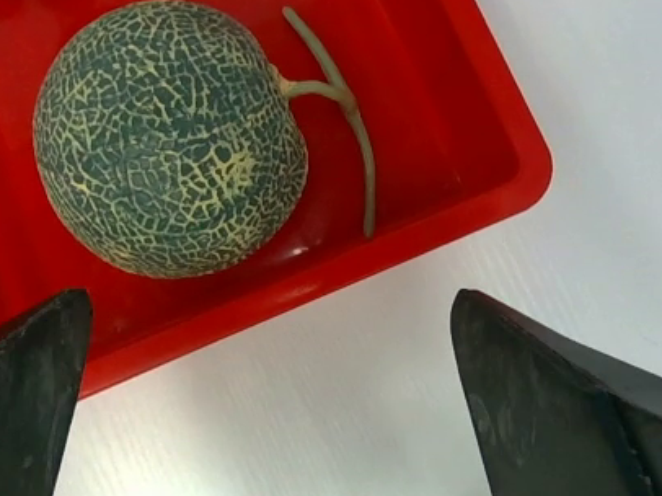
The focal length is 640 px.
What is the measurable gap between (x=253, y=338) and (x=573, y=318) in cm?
16.7

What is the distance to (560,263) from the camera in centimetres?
34.6

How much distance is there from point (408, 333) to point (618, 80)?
0.18 m

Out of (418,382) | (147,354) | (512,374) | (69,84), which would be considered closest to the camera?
(512,374)

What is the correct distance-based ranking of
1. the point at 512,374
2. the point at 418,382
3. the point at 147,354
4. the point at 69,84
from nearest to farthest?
the point at 512,374
the point at 69,84
the point at 147,354
the point at 418,382

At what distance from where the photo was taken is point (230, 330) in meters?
0.27

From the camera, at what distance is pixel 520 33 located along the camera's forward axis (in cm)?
35.6

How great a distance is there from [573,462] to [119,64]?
0.20 meters

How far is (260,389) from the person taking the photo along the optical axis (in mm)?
342

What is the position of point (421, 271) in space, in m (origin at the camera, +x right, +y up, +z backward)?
(0.047, -0.012, -0.346)

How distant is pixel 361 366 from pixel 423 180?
104 mm

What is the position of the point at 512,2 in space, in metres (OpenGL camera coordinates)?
(0.100, 0.136, -0.357)

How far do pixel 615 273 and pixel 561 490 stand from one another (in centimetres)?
27.1

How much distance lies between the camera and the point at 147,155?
0.23 metres

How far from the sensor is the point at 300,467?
1.111 feet

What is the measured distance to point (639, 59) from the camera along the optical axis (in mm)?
354

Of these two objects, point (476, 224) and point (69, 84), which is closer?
point (69, 84)

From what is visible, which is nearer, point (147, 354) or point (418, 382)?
point (147, 354)

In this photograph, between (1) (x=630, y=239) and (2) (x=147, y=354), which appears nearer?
(2) (x=147, y=354)

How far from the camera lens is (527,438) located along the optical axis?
11.2 centimetres

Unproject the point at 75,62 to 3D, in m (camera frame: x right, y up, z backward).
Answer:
(-0.099, 0.072, -0.237)

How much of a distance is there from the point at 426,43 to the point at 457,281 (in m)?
0.12

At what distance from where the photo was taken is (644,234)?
34.6cm
